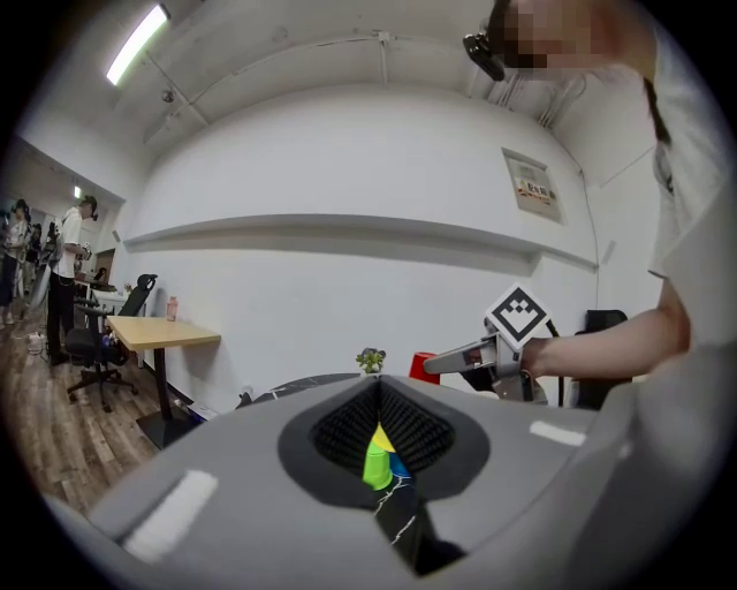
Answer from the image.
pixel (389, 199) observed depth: 806 mm.
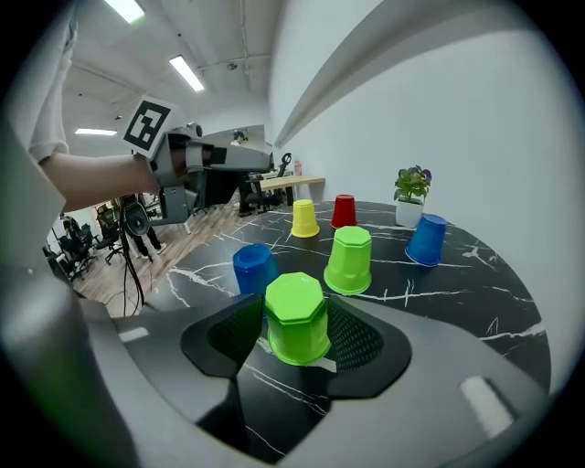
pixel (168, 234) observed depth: 2379 mm.
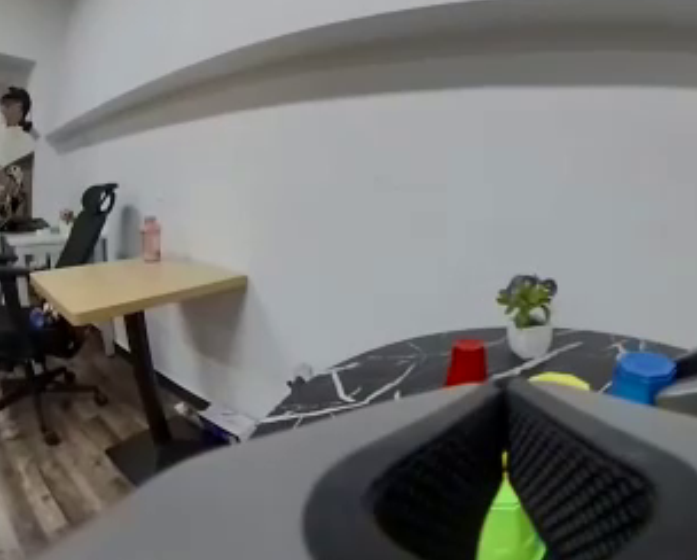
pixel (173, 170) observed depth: 1617 mm.
